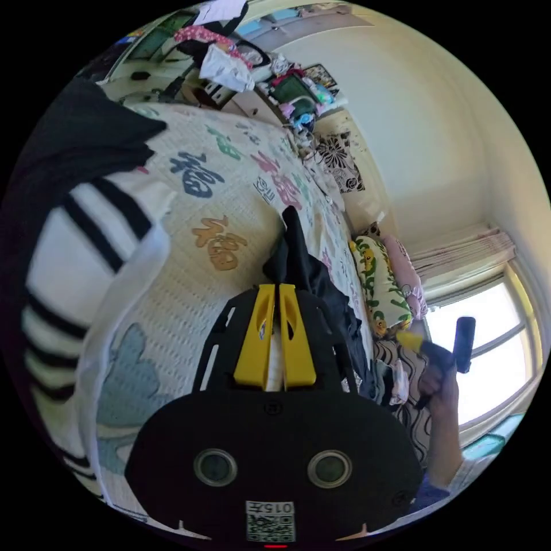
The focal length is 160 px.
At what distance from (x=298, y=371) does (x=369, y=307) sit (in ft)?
4.73

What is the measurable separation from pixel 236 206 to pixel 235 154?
0.549 ft

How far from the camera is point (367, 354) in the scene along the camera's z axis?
85.7cm

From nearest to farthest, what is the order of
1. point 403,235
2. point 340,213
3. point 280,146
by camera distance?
point 280,146 → point 340,213 → point 403,235

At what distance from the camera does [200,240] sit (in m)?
0.17

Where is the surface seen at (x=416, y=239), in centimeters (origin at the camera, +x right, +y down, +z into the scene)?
(220.6, -66.1, 193.6)

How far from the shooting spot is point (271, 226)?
30.6cm

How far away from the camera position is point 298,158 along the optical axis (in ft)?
2.85

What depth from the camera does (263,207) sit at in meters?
0.30

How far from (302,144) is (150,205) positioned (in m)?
1.43

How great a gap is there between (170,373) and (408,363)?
1593 millimetres

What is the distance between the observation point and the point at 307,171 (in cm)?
97.0

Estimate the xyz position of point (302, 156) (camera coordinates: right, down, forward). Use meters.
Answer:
(0.170, -0.875, 0.924)

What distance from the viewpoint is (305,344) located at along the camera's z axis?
0.08 meters

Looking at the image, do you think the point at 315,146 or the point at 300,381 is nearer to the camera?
the point at 300,381

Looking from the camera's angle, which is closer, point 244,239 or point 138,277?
point 138,277

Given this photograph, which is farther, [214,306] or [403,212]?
[403,212]

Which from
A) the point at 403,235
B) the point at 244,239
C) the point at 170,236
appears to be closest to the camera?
the point at 170,236

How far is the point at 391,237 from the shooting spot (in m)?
1.61

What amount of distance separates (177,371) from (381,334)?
157.8 cm

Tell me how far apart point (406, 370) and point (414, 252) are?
5.674 feet

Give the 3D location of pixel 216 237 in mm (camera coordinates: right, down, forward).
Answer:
(-78, -56, 192)

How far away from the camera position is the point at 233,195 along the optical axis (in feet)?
0.79
